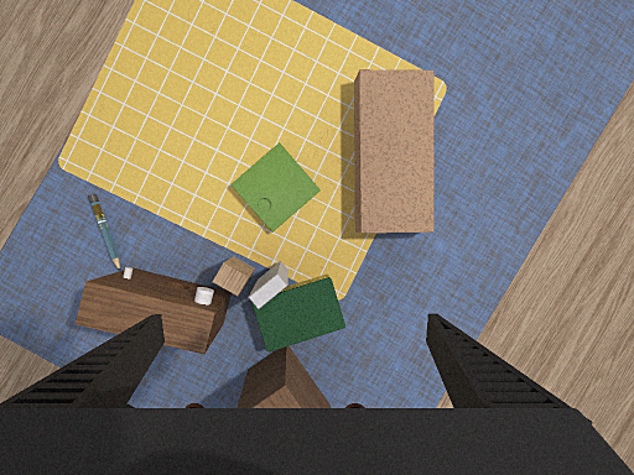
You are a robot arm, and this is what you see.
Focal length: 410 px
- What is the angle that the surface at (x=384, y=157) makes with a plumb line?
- 90 deg
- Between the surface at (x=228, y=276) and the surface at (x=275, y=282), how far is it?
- 7 cm
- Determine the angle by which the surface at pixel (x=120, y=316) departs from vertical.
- 90 deg
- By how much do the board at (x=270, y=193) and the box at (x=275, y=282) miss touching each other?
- 4 cm
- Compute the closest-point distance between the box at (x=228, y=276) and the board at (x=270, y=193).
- 5 cm
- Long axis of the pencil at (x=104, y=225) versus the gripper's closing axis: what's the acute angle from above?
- 72 deg
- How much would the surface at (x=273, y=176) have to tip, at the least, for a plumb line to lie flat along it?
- 90 deg
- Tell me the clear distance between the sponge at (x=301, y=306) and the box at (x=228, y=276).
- 2 cm
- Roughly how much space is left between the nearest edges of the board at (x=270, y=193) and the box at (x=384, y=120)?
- 4 cm
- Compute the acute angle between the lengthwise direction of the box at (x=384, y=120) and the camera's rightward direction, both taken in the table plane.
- 89 deg
